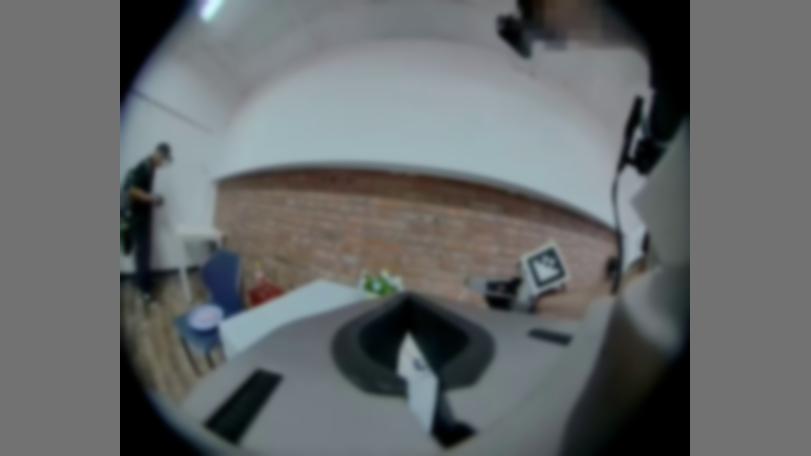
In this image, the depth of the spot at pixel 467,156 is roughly fifty-seven centimetres.
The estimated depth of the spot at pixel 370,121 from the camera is sixty-one centimetres.
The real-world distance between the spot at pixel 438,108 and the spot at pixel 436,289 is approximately ninety-nine centimetres.
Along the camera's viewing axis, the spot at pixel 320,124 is sixty-three centimetres out.
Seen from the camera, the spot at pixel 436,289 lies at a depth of sixty-nine centimetres.
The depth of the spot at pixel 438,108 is fifty-eight centimetres.
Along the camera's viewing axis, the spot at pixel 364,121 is sixty-one centimetres out.
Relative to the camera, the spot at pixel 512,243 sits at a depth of sixty-seven centimetres.
